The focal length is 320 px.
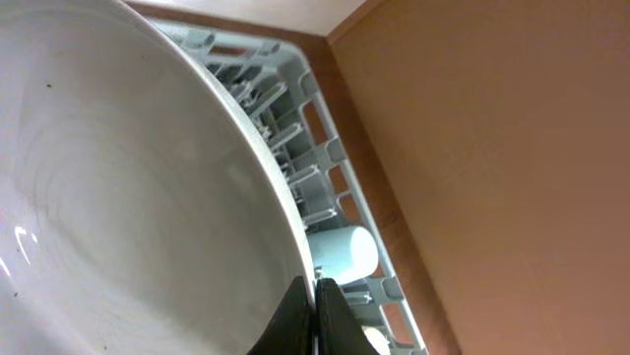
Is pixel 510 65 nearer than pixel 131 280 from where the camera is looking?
No

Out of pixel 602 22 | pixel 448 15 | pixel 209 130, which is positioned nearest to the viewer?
pixel 209 130

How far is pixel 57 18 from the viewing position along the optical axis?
92 mm

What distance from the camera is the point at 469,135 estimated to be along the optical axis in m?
0.550

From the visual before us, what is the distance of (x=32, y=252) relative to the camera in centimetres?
12.4

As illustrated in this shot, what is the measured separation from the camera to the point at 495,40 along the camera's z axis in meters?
0.498

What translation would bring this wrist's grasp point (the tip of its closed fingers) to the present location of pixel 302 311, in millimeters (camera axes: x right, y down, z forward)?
(-2, -5, -24)

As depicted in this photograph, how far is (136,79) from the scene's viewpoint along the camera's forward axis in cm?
9.7

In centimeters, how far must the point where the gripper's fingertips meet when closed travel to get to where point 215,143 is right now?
5.4

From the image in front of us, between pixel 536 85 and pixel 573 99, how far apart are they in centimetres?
5.1

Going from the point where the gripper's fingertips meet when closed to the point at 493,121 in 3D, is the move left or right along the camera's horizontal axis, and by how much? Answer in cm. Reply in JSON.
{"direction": "right", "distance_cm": 29.9}

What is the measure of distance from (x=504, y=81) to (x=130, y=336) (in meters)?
0.574

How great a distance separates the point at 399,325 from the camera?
1.388ft

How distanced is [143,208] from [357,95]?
0.593m

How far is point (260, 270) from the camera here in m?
0.108

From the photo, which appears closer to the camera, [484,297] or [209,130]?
[209,130]

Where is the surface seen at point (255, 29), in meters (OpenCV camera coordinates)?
(-0.090, -0.234, 0.506)

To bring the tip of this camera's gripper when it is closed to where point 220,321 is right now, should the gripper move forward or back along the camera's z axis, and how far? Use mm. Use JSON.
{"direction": "forward", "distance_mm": 24}

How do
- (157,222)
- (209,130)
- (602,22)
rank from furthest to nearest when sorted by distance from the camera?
(602,22) > (157,222) > (209,130)

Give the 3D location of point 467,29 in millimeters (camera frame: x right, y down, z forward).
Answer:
(252, -240, 517)

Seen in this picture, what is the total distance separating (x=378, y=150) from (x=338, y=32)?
0.836 feet

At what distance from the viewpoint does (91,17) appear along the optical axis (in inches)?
3.55

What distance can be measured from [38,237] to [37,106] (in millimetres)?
51

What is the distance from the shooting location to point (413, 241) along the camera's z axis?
0.653 m

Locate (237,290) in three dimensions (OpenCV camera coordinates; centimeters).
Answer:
(-2.7, 4.0, 11.4)

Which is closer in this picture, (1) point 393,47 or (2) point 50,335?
(2) point 50,335

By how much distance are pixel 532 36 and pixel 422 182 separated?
11.31 inches
